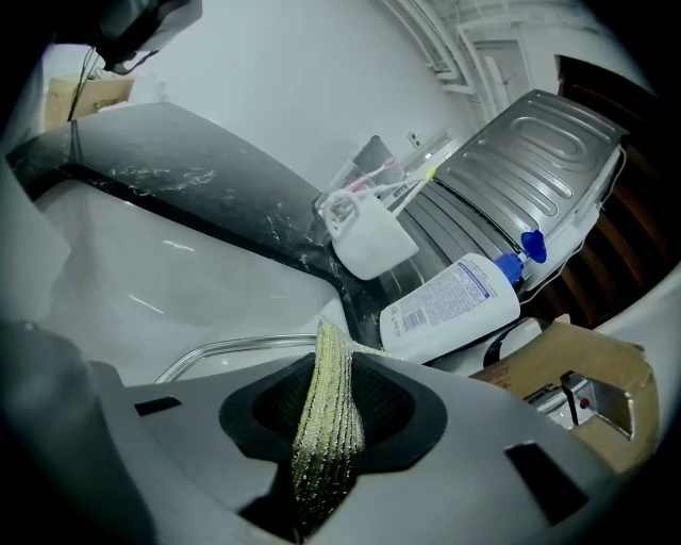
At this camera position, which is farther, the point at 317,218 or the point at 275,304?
the point at 317,218

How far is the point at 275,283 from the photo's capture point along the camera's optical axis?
15.9 centimetres

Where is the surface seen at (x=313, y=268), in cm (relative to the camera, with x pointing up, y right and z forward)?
(0.3, -2.8, 17.4)

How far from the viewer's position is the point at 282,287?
165 millimetres

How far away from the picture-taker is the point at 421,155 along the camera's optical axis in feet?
5.744

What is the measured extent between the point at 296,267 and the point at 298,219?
77 millimetres

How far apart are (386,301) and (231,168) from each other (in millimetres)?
288

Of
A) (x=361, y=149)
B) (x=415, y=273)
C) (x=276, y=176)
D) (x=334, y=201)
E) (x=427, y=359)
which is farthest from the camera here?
(x=361, y=149)

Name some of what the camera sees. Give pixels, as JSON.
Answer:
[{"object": "sponge", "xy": [328, 420]}]

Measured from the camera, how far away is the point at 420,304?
16.1 centimetres

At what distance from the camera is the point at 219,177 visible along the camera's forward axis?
136mm

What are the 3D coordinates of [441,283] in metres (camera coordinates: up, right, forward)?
(-0.013, 0.111, 0.157)

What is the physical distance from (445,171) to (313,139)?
5.007ft

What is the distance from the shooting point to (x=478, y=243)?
380 mm

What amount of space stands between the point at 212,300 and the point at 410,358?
0.658 feet

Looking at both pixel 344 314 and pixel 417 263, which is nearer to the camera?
pixel 344 314

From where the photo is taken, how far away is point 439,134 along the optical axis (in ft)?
4.994

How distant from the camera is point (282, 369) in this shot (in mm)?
79
